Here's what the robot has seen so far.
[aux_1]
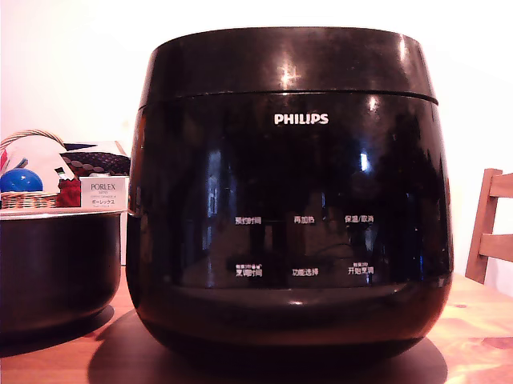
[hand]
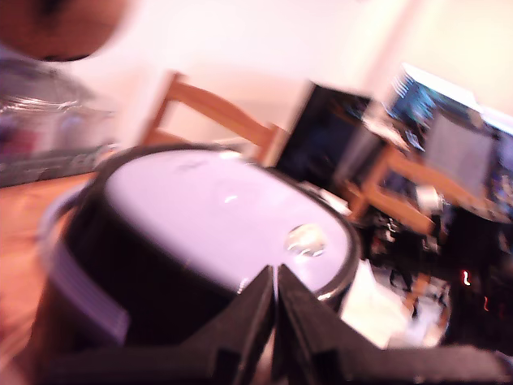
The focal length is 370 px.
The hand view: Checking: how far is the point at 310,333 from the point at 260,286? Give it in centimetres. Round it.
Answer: 3 cm
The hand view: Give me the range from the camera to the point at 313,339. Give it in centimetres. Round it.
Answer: 8 cm
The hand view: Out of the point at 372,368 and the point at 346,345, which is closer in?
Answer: The point at 372,368
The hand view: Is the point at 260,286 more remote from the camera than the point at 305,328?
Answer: Yep
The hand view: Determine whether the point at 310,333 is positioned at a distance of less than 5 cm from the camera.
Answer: Nope
